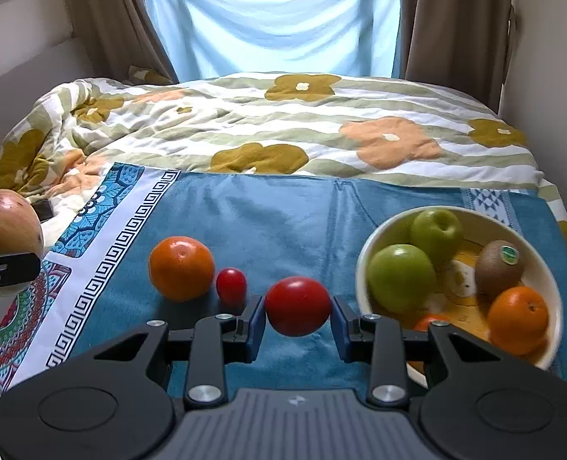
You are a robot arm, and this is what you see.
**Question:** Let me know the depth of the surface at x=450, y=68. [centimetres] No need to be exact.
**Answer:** 117 centimetres

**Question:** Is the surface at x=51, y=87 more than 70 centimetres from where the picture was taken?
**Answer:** yes

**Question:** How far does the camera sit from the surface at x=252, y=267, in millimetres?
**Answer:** 308 millimetres

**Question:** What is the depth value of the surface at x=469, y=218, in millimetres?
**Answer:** 290 millimetres

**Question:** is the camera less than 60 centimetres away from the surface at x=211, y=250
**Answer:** yes

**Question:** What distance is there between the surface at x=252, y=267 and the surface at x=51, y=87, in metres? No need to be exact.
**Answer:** 1.55 metres

